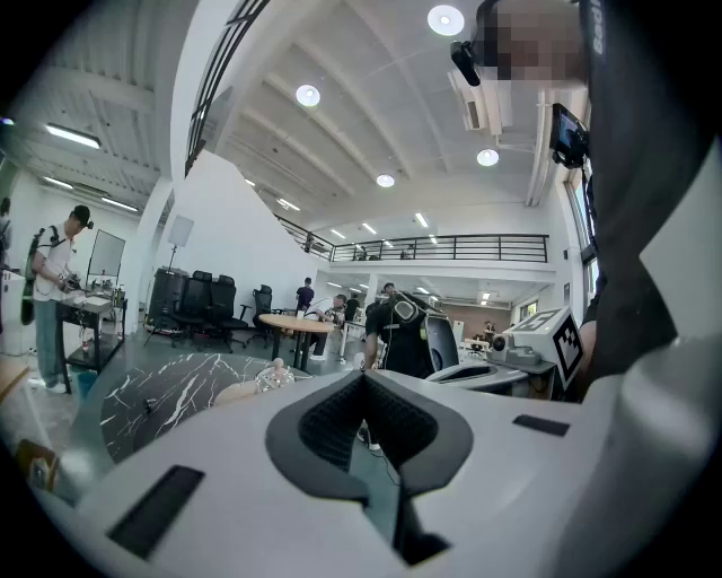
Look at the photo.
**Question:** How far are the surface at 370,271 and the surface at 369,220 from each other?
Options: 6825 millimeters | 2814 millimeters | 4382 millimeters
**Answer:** 2814 millimeters

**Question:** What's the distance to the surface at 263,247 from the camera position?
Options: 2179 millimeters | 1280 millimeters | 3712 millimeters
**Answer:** 3712 millimeters

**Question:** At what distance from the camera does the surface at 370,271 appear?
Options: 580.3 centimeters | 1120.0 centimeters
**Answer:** 580.3 centimeters

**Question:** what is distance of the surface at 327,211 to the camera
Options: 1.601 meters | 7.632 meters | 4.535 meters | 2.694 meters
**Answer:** 7.632 meters

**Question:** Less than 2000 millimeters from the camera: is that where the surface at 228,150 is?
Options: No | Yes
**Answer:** No

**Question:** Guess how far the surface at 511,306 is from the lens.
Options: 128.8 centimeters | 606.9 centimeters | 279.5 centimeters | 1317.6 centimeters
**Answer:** 606.9 centimeters

